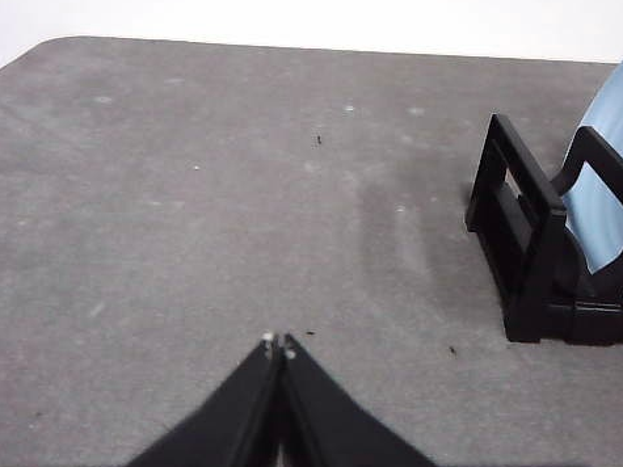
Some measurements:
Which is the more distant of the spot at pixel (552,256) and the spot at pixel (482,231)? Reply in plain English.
Probably the spot at pixel (482,231).

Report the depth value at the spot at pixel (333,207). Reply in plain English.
It's about 16.4 inches away.

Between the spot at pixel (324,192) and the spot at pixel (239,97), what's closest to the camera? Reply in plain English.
I'd say the spot at pixel (324,192).

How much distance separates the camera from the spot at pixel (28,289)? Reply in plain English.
Maybe 12.6 inches.

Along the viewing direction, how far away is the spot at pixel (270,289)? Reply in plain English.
About 13.2 inches from the camera.

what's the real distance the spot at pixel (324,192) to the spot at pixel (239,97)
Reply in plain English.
Approximately 7.8 inches.

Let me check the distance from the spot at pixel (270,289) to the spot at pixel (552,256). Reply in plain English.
~5.7 inches

